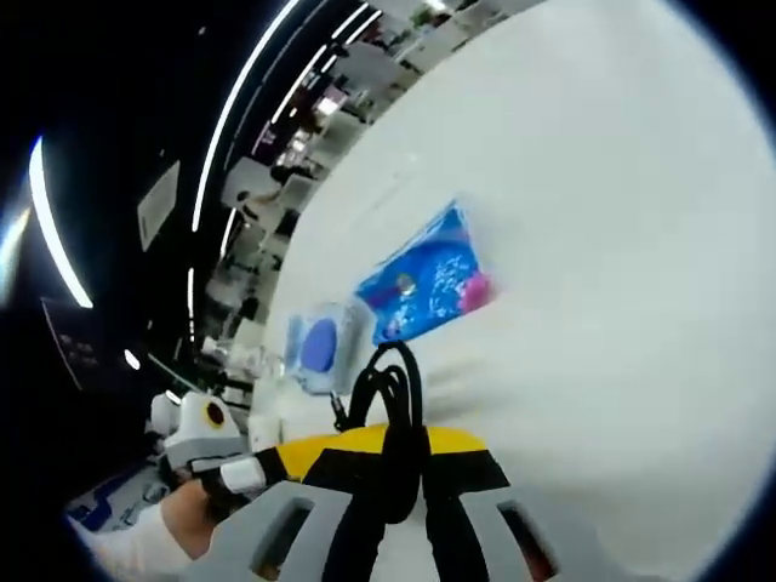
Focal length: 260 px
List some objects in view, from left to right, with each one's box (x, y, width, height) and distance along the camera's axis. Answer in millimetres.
clear blue plastic package: [284, 302, 75, 93], 340 mm
clear blue plastic package: [355, 201, 134, 145], 210 mm

